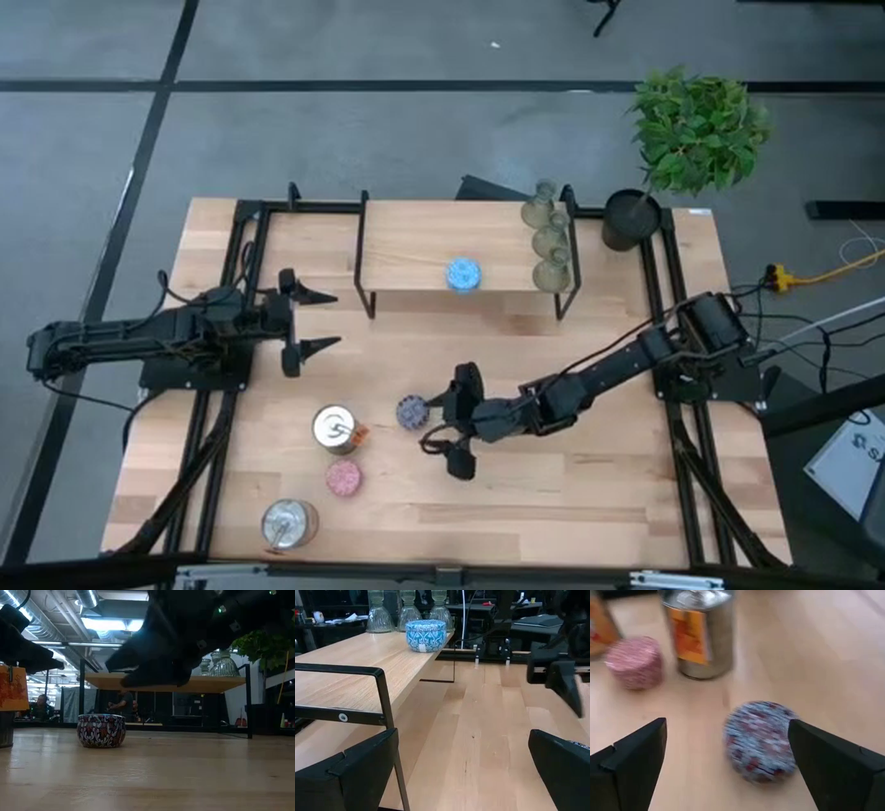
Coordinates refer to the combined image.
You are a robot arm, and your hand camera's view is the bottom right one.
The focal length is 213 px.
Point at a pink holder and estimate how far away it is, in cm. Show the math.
Location: (636, 660)
Opposite edges: (608, 668), (662, 659)
Size in the image = √((662 − 608)² + (668 − 659)²) = 55 px
True size ≈ 5.8 cm
Distance = focal length × true size ÷ size in the image = 213 × 5.8 ÷ 55 = 22.5 cm
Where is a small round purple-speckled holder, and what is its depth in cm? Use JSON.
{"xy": [759, 738], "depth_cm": 15.4}
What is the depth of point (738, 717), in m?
0.167
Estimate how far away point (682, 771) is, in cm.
18.3
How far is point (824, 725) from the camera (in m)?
0.200
